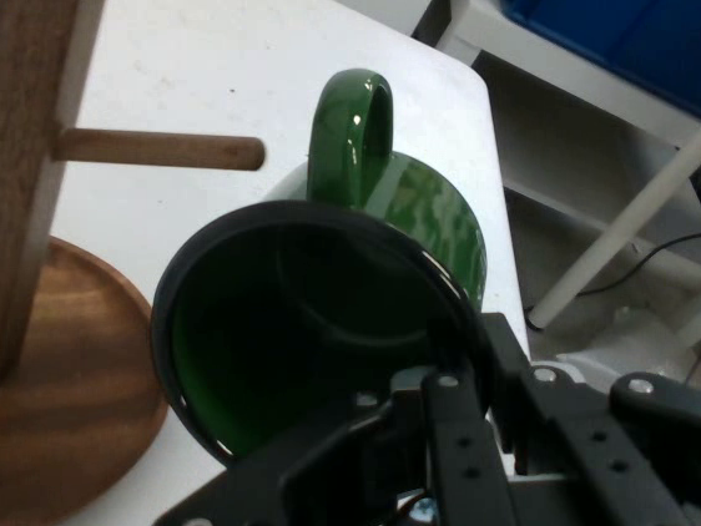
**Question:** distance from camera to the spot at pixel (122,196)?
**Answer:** 40.0cm

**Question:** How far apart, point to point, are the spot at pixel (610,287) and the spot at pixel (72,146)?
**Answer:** 134.7cm

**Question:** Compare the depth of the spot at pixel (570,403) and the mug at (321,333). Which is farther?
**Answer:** the mug at (321,333)

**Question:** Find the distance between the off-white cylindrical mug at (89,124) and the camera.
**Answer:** I'd need a view that shows the off-white cylindrical mug, and this one doesn't.

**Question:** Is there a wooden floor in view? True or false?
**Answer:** false

